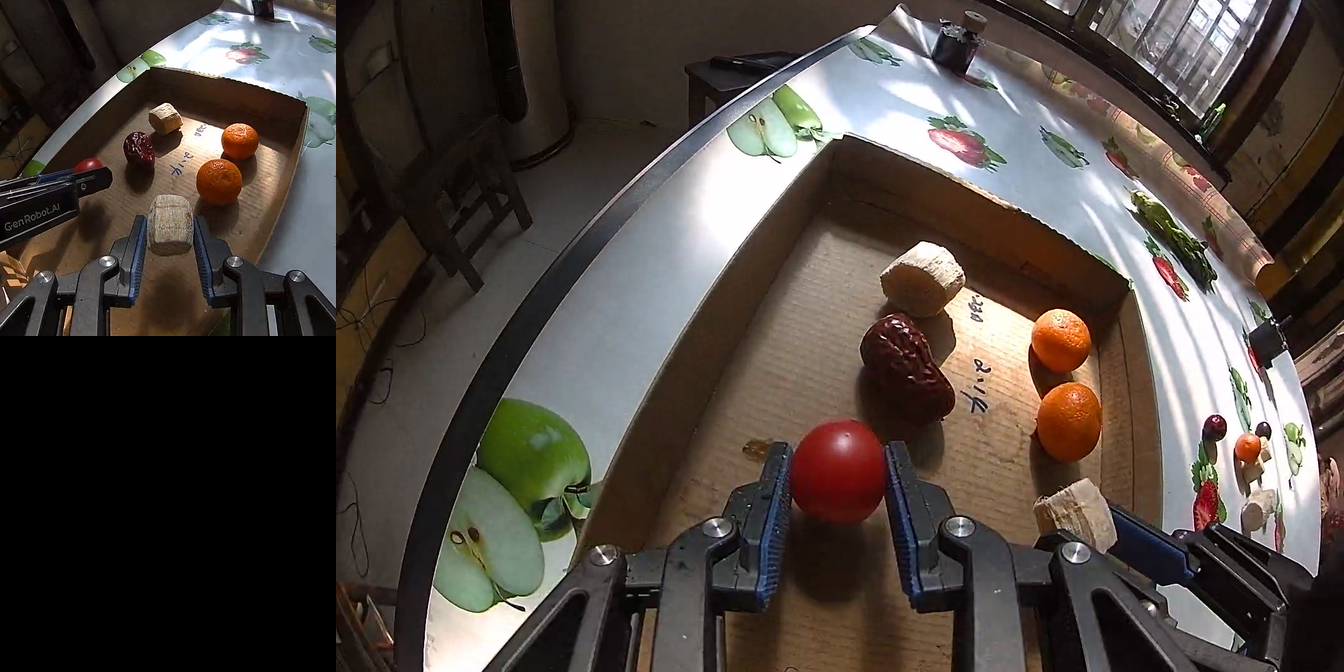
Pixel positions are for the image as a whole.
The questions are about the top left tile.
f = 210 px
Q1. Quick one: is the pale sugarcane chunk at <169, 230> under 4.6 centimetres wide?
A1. yep

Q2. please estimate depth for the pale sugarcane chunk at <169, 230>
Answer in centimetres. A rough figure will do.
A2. Looks like 11 centimetres.

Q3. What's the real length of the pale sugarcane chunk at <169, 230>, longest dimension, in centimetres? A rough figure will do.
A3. About 4 centimetres, I think.

